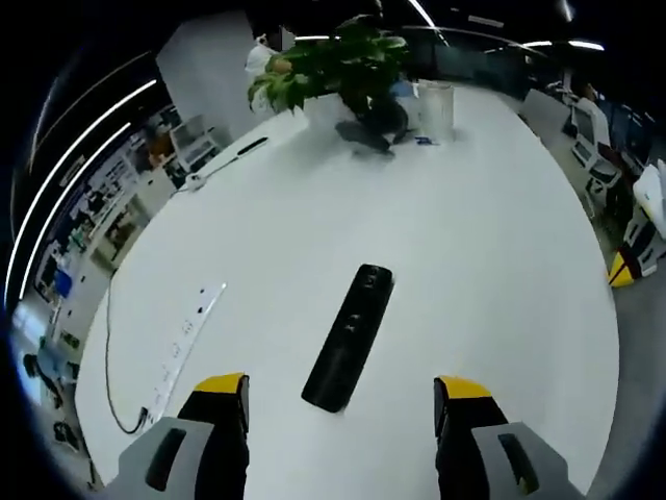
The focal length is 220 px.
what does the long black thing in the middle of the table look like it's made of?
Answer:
it looks like it's made of black plastic.
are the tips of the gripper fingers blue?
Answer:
no, they're yellow
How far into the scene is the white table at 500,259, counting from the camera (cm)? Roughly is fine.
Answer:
approx. 21 cm
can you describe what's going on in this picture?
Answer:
a two-fingered gripper is hovering over a big white table with a long black object lying in the middle and a white power strip off to the left. a leafy green plant sits toward the far end of the table. around it is what looks like an office, with chairs, cluttered desks and bright strip lights on a dark ceiling.
